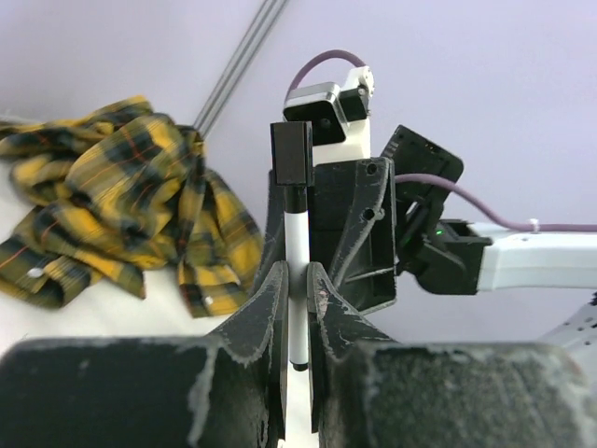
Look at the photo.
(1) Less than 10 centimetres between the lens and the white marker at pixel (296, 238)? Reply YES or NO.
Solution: NO
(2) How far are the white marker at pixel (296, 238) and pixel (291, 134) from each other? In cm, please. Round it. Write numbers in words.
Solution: Four centimetres
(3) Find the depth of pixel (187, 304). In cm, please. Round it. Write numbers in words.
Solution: Fifty-one centimetres
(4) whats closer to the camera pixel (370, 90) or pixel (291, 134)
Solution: Pixel (291, 134)
